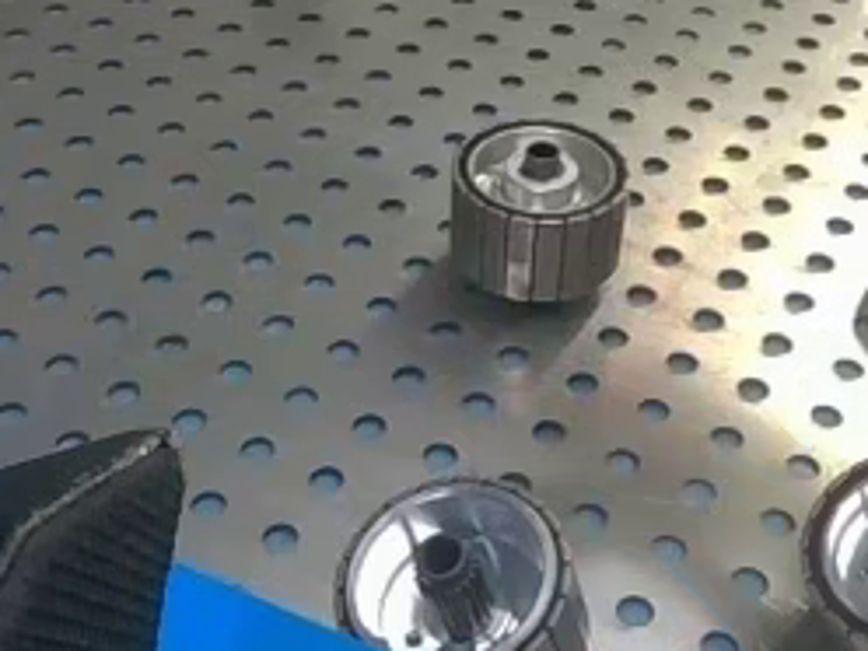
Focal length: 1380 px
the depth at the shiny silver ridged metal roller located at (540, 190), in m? 0.274 m from the camera.
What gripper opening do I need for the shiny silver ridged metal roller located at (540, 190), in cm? Just about 3.4 cm.
